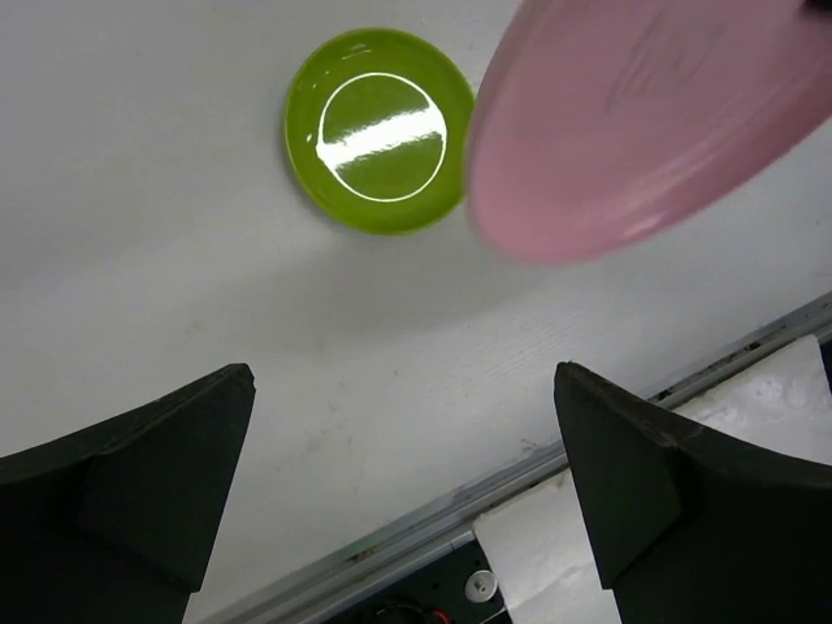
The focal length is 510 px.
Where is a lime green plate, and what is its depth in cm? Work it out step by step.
Position in the image: (380, 104)
Endpoints: (364, 229), (388, 30)
Size in pixels = √((388 − 364)² + (229 − 30)²) = 200 px
Actual size ≈ 14.8 cm
Depth = focal length × actual size ÷ size in pixels = 510 × 14.8 ÷ 200 = 37.7 cm
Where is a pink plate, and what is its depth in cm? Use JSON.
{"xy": [625, 111], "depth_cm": 20.4}
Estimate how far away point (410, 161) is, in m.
0.395
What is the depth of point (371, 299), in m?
0.403
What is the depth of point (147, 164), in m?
0.353
